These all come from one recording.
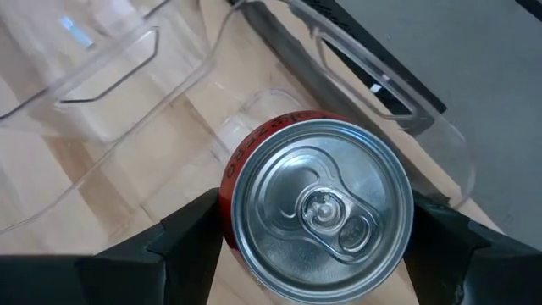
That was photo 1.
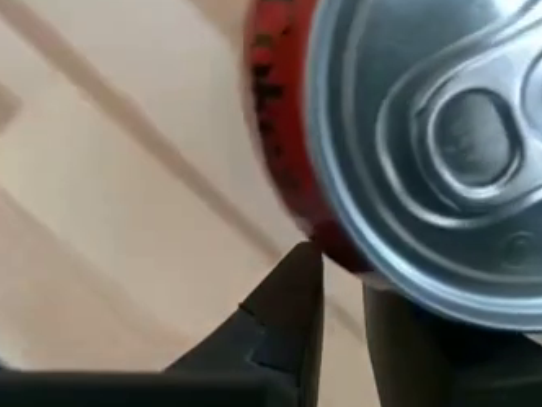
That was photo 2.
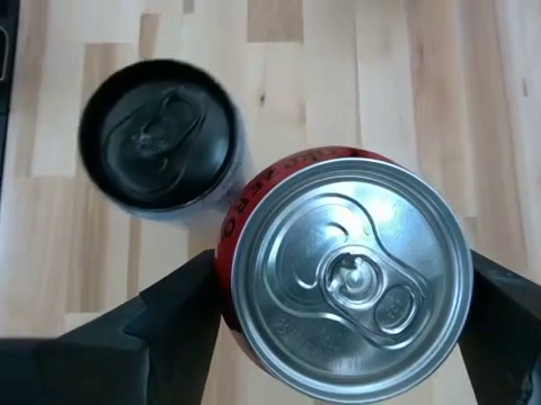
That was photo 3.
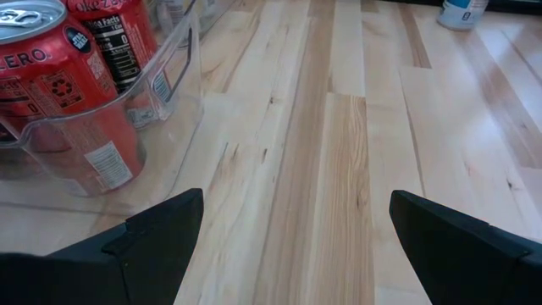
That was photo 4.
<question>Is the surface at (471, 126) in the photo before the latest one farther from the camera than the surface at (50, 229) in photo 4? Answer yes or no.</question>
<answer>Yes</answer>
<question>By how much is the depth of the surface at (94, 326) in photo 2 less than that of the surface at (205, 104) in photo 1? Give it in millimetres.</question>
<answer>67</answer>
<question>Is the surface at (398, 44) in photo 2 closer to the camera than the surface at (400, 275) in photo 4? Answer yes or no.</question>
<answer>Yes</answer>
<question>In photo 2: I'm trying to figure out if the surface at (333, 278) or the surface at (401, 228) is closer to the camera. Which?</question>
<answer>surface at (401, 228)</answer>
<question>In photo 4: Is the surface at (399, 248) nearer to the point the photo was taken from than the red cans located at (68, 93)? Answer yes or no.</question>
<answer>No</answer>
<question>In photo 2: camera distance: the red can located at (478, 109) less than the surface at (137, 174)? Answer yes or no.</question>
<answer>Yes</answer>
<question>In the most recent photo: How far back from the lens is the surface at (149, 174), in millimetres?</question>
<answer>231</answer>
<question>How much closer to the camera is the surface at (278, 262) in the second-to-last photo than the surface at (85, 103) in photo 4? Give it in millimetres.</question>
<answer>74</answer>
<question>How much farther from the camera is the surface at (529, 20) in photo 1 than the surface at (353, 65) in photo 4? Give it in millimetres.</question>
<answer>861</answer>
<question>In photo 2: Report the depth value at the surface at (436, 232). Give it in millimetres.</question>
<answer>61</answer>
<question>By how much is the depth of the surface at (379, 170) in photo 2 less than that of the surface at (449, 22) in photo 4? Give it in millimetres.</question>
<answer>370</answer>
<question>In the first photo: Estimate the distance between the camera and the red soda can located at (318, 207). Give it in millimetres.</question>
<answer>82</answer>
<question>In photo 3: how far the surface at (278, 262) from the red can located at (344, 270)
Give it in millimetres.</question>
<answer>15</answer>
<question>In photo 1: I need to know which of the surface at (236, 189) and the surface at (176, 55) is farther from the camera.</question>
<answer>surface at (176, 55)</answer>
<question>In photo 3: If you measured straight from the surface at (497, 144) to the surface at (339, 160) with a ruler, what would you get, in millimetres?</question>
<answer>261</answer>
